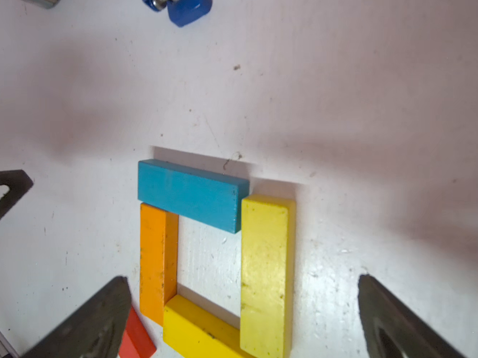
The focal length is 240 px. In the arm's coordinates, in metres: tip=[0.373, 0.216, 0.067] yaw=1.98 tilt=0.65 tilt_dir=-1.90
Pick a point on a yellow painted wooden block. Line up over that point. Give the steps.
Yellow painted wooden block: at (268, 214)
Going straight down, the gripper lands at: (290, 247)
Error right in the image: about -0.013 m
Error up in the image: about 0.016 m
Image right, in the arm's axes = (cos(yaw), sin(yaw)) = (cos(1.98), sin(1.98)) = (-0.398, 0.917)
Image up, in the arm's axes = (-sin(yaw), cos(yaw)) = (-0.917, -0.398)
Move = error right * image right + error up * image up = -0.013 * (-0.398, 0.917) + 0.016 * (-0.917, -0.398) = (-0.009, -0.018) m
Target = tip + move = (0.373, 0.216) + (-0.009, -0.018) = (0.364, 0.198) m
Distance to move = sqrt((-0.009)^2 + (-0.018)^2) = 0.02012 m
Lined up before the move (within 0.02 m)? 0.02012 >= 0.02, so no
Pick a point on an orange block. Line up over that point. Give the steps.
Orange block: at (157, 221)
Going straight down, the gripper lands at: (290, 247)
Error right in the image: about -0.105 m
Error up in the image: about -0.003 m
Image right, in the arm's axes = (cos(yaw), sin(yaw)) = (cos(1.98), sin(1.98)) = (-0.398, 0.917)
Image up, in the arm's axes = (-sin(yaw), cos(yaw)) = (-0.917, -0.398)
Move = error right * image right + error up * image up = -0.105 * (-0.398, 0.917) + (-0.003) * (-0.917, -0.398) = (0.045, -0.095) m
Target = tip + move = (0.373, 0.216) + (0.045, -0.095) = (0.418, 0.121) m
Distance to move = sqrt(0.045^2 + (-0.095)^2) = 0.105 m
Lined up before the move (within 0.02 m)? 0.105 >= 0.02, so no
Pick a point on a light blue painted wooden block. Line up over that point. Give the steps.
Light blue painted wooden block: at (201, 194)
Going straight down, the gripper lands at: (290, 247)
Error right in the image: about -0.060 m
Error up in the image: about 0.022 m
Image right, in the arm's axes = (cos(yaw), sin(yaw)) = (cos(1.98), sin(1.98)) = (-0.398, 0.917)
Image up, in the arm's axes = (-sin(yaw), cos(yaw)) = (-0.917, -0.398)
Move = error right * image right + error up * image up = -0.060 * (-0.398, 0.917) + 0.022 * (-0.917, -0.398) = (0.004, -0.064) m
Target = tip + move = (0.373, 0.216) + (0.004, -0.064) = (0.377, 0.152) m
Distance to move = sqrt(0.004^2 + (-0.064)^2) = 0.064 m
Lined up before the move (within 0.02 m)? 0.064 >= 0.02, so no
